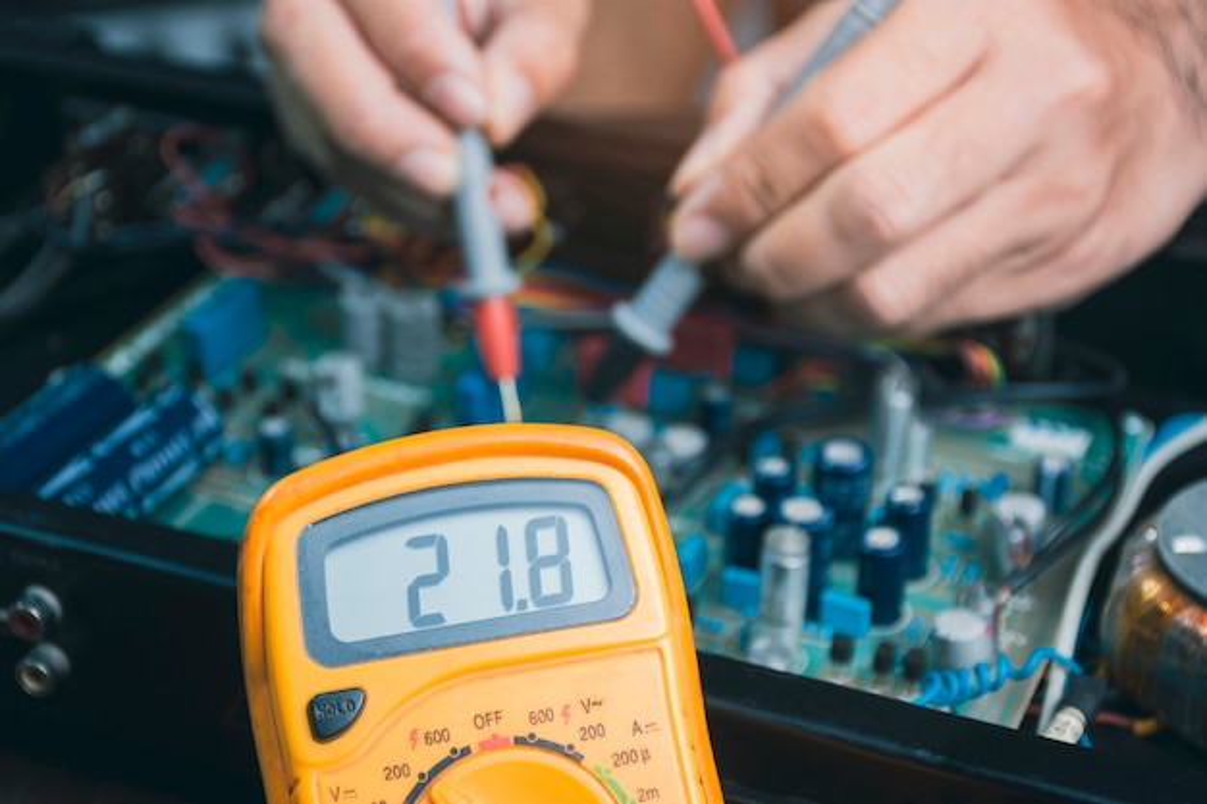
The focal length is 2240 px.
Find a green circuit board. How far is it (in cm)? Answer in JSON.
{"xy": [685, 509], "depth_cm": 44.2}
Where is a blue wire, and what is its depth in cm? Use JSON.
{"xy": [984, 677], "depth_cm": 37.9}
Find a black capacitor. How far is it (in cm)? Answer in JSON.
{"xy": [818, 542], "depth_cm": 40.8}
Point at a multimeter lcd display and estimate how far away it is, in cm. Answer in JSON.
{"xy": [461, 569], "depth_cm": 34.3}
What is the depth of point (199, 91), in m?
0.52
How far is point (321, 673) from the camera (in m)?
0.34
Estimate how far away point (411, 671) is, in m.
0.34
